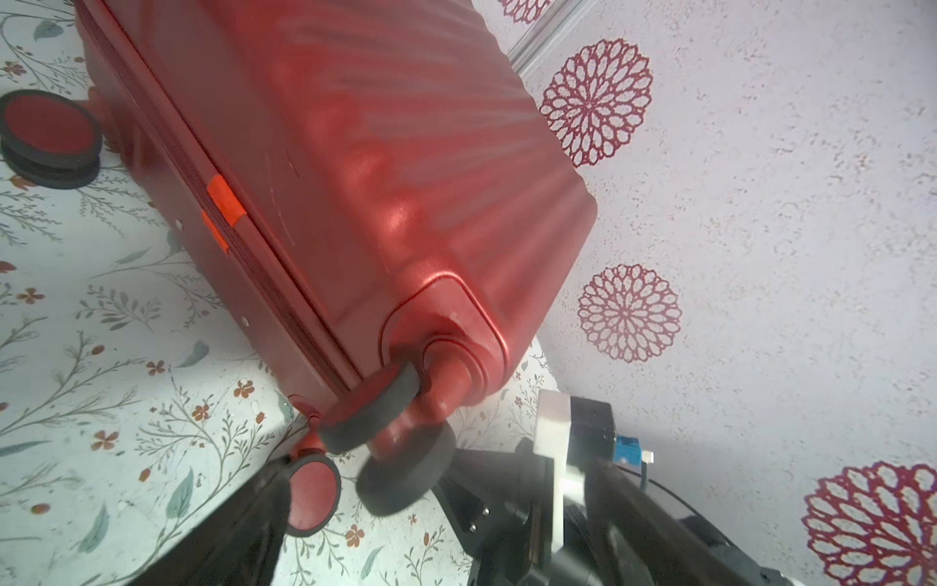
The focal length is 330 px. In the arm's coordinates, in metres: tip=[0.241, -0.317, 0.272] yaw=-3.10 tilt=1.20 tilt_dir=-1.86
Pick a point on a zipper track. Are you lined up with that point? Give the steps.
Zipper track: at (276, 299)
Spot straight below the gripper: (234, 513)
Error right in the picture ~ -0.041 m, ignoring height (the point only appears right of the landing spot because of the viewpoint)
Error up in the picture ~ 0.099 m
Picture right, in the arm's axes = (cos(yaw), sin(yaw)) = (cos(-3.10), sin(-3.10)) = (-0.999, -0.042)
Picture up, in the arm's axes = (-sin(yaw), cos(yaw)) = (0.042, -0.999)
Move = error right * picture right + error up * picture up = -0.041 * (-0.999, -0.042) + 0.099 * (0.042, -0.999) = (0.045, -0.097) m
Goal = tip + move = (0.241, -0.317) + (0.045, -0.097) = (0.286, -0.414) m
Length of the move = sqrt(0.045**2 + (-0.097)**2) = 0.107 m
Lined up (within 0.02 m)? 0.107 >= 0.02, so no
